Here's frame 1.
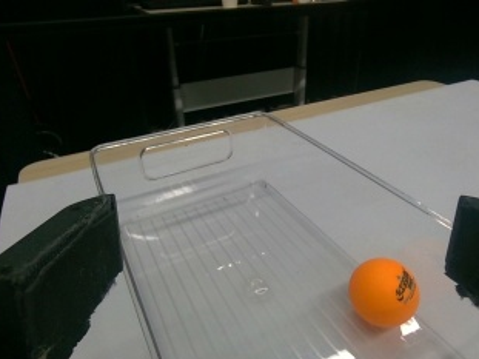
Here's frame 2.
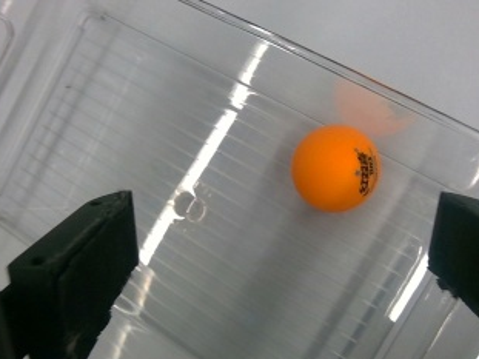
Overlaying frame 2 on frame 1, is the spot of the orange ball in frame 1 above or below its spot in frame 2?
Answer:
below
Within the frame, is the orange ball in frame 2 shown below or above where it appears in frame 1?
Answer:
above
